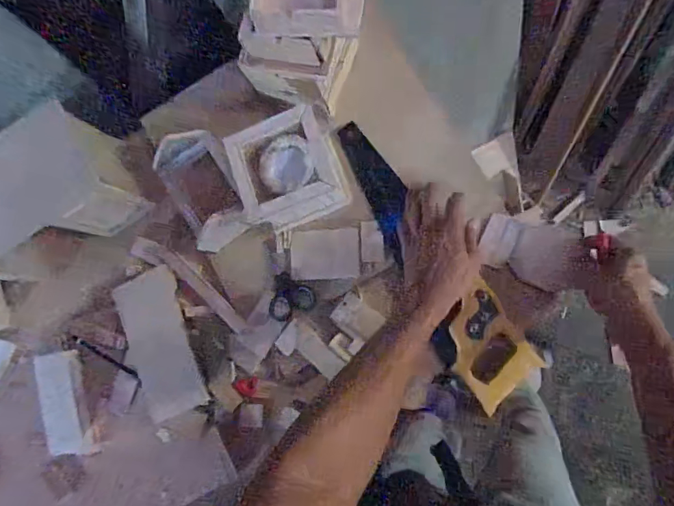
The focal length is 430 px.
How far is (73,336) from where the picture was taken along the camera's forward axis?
61.3 centimetres

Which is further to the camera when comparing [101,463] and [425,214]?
[101,463]

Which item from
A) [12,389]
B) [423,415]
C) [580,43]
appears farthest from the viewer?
[580,43]

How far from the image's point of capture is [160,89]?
0.626m

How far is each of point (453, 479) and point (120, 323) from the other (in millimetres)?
476

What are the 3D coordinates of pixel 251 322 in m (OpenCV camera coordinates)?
(-0.114, 0.095, 0.597)

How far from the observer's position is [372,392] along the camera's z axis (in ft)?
1.723

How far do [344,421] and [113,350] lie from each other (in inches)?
13.52

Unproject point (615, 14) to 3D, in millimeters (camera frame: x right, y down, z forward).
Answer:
(584, -499, 871)

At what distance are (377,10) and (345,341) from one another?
0.441m

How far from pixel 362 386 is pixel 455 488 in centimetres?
15.5

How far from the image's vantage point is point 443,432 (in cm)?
51.0

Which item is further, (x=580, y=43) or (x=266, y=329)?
(x=580, y=43)

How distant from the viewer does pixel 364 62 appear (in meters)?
0.601

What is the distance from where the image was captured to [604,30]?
89.8cm

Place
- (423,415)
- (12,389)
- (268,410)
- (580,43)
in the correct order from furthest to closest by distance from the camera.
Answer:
(580,43), (12,389), (268,410), (423,415)

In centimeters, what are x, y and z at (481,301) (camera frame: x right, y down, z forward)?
(18.1, 6.1, 52.7)

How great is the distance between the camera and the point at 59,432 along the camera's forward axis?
625 millimetres

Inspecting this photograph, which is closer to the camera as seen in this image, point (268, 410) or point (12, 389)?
point (268, 410)

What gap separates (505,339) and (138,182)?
0.550 metres

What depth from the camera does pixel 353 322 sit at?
0.566m

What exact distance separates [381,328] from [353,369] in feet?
0.205

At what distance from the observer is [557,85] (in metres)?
1.024
